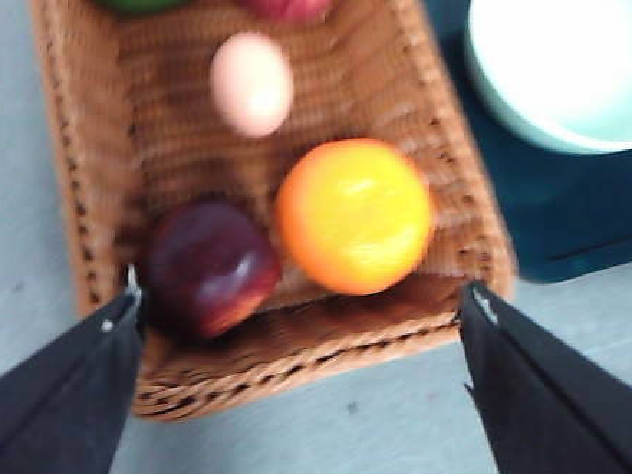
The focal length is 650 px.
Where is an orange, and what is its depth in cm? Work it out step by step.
Position in the image: (354, 203)
Edges: (300, 160), (410, 269)
Size in pixels = sqrt((410 - 300)^2 + (269 - 160)^2) = 155 px
Real size: about 7.4 cm
Distance from the camera = focal length * real size / size in pixels = 650 * 7.4 / 155 = 31.0 cm
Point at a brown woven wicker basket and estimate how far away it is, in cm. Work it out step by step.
Position in the image: (142, 142)
Edges: (54, 157), (435, 45)
Size in pixels = sqrt((435 - 54)^2 + (157 - 45)^2) = 397 px
Real size: about 20.0 cm
Distance from the camera = focal length * real size / size in pixels = 650 * 20.0 / 397 = 32.7 cm
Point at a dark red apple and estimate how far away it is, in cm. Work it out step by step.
Position in the image: (210, 270)
Edges: (156, 227), (246, 316)
Size in pixels = sqrt((246 - 156)^2 + (316 - 227)^2) = 127 px
Real size: about 5.7 cm
Distance from the camera = focal length * real size / size in pixels = 650 * 5.7 / 127 = 29.2 cm
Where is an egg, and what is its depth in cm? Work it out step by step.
Position in the image: (252, 81)
Edges: (251, 32), (251, 137)
Size in pixels = 137 - 32 = 105 px
Real size: about 5.7 cm
Distance from the camera = focal length * real size / size in pixels = 650 * 5.7 / 105 = 35.3 cm
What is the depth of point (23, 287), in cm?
33.6
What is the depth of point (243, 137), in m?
0.37
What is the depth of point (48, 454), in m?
0.09
